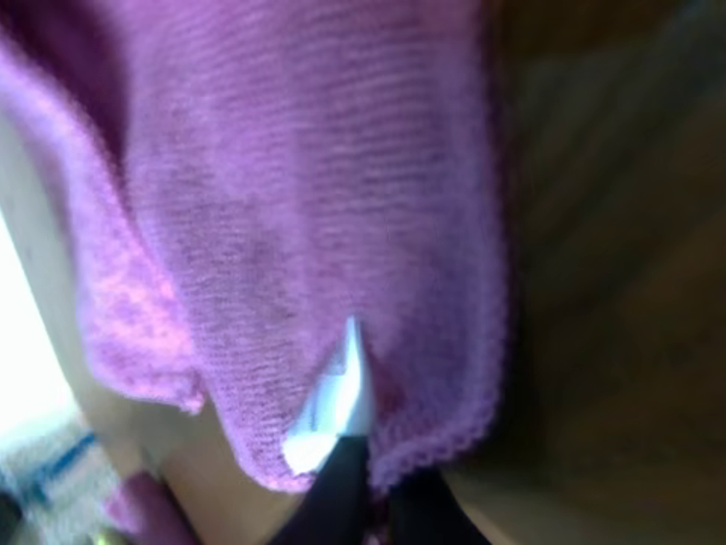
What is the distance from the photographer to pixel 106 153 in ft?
0.38

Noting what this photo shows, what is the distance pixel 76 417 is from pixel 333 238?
52.62 inches

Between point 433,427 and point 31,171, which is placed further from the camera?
point 31,171

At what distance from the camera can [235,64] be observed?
0.261 ft

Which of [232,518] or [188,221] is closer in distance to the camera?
[188,221]

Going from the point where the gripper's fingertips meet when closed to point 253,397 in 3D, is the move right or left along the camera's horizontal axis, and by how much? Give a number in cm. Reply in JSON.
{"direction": "left", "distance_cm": 2.6}

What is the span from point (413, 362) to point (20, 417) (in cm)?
130.1

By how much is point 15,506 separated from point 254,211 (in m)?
0.17

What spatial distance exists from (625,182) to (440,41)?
2.5cm

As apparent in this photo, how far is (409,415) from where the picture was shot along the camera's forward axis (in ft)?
0.25

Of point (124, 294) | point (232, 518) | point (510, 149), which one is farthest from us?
point (232, 518)

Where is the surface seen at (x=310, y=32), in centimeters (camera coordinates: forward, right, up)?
(6.6, -0.7, 3.3)

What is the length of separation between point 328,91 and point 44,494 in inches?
52.68

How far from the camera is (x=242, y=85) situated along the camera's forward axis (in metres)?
0.08

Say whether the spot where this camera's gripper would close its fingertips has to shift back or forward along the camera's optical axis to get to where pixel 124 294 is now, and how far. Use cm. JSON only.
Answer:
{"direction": "forward", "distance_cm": 3.7}

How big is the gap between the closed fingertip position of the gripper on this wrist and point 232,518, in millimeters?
193

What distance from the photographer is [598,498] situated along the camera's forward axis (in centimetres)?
6.3

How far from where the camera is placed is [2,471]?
1086 millimetres

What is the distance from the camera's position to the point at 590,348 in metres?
0.06

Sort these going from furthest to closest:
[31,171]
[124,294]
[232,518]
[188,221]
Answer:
[31,171], [232,518], [124,294], [188,221]

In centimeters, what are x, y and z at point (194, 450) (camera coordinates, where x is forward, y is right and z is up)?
(25.5, -8.7, -9.1)

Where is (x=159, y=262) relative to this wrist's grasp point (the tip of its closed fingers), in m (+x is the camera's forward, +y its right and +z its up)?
(0.018, -0.049, 0.037)

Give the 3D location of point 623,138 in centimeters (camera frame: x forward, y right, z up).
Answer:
(4.4, 2.4, 1.2)

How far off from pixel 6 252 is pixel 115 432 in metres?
0.33

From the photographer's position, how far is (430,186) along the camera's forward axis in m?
0.06

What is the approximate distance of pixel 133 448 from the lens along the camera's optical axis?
0.47 meters
